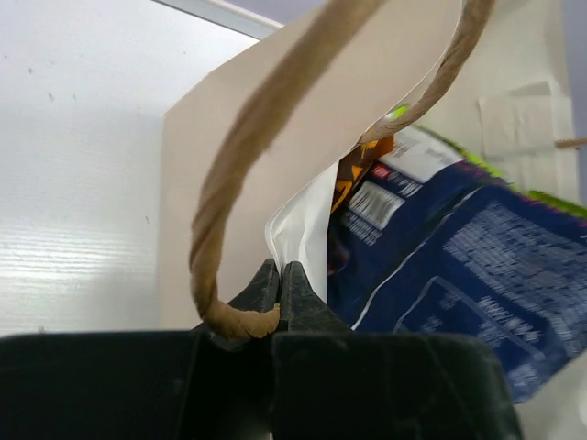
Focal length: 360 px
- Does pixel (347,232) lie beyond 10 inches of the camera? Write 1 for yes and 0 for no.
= 0
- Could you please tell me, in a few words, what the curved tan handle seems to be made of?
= Twisted paper
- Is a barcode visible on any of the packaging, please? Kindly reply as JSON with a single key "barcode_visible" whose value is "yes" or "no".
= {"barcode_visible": "yes"}
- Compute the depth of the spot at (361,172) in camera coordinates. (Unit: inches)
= 8
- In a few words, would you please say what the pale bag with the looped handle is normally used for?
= Carrying items
